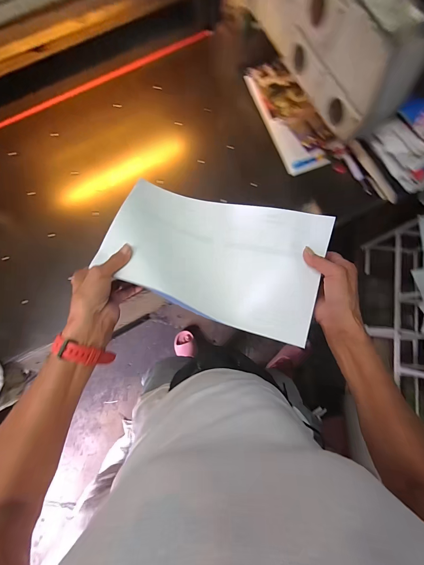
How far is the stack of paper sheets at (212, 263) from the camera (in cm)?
41.8
